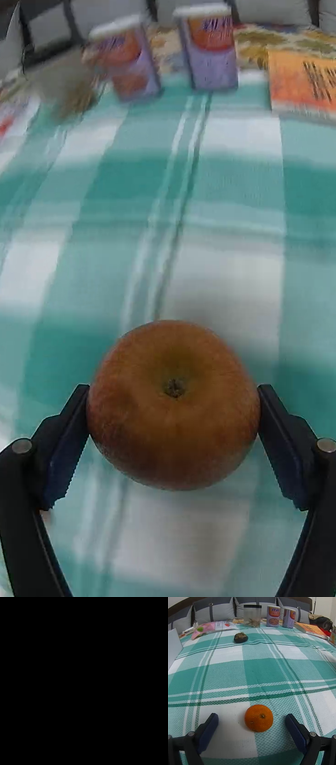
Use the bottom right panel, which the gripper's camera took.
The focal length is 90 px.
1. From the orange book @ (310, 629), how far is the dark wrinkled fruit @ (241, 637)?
It comes to 45.2 centimetres.
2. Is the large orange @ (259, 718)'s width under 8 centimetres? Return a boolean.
true
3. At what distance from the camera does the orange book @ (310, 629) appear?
I'd say 37.2 centimetres.
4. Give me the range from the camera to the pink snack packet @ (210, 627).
I'd estimate 30.9 centimetres.
